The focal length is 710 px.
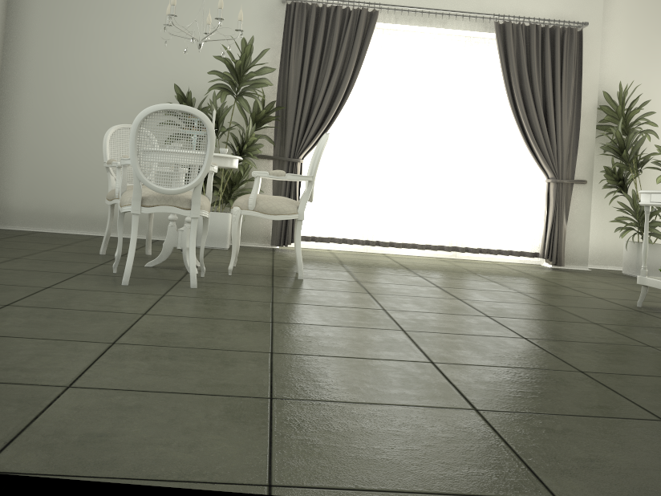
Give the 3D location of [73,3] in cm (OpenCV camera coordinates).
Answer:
(-270, -256, 717)

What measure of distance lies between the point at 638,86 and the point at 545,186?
5.68 feet

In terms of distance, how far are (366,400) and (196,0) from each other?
6.12 m

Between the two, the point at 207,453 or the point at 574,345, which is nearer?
the point at 207,453

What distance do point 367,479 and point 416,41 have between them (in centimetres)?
648

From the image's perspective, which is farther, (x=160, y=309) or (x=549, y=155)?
(x=549, y=155)

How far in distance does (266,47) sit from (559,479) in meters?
6.37

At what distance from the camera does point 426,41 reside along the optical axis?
7436 millimetres

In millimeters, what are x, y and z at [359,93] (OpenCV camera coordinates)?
(314, -1646, 7443)

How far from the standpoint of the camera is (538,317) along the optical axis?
13.6ft

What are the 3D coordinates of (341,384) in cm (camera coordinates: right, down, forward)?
(3, 44, 237)

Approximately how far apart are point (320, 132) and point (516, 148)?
7.03 ft

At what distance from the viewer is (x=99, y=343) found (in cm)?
266

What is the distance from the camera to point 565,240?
307 inches

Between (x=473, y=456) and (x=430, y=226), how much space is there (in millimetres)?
5927

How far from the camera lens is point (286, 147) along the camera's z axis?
23.7 ft

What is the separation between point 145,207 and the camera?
4.14 m

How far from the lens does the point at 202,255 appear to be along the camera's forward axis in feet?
15.4

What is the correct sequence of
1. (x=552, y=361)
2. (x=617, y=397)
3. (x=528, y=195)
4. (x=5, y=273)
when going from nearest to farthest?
(x=617, y=397), (x=552, y=361), (x=5, y=273), (x=528, y=195)

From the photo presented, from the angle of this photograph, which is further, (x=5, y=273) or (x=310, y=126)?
(x=310, y=126)

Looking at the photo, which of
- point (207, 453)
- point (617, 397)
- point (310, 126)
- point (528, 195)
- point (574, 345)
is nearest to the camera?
point (207, 453)

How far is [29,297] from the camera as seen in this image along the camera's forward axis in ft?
11.4

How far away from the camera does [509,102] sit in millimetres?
7388
